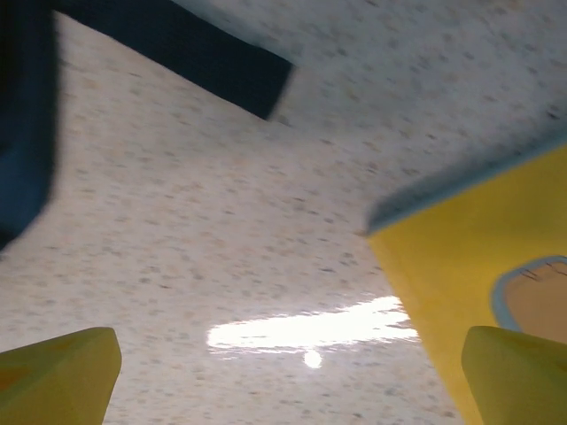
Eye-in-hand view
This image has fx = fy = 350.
Question: Tell me the distance from the camera to the yellow book @ (478, 256). Give it in inches. Leave out the unit.
Answer: 5.1

Question: the black strap @ (177, 52) vs the spot at (97, 182), which is further away
Answer: spot at (97, 182)

Question: depth from camera for the spot at (84, 320)
Give it in inches. Leave out the unit.
Answer: 7.8

Question: What distance separates the spot at (494, 168) from the camera? Give it in inches. Leave out the unit.
Answer: 5.1

Question: Depth of the spot at (279, 282) from the viewer? Give it in inches. Leave out the unit.
Answer: 6.4

Question: Given the spot at (109, 359) and the spot at (316, 308), return the one farther from the camera.
Answer: spot at (316, 308)

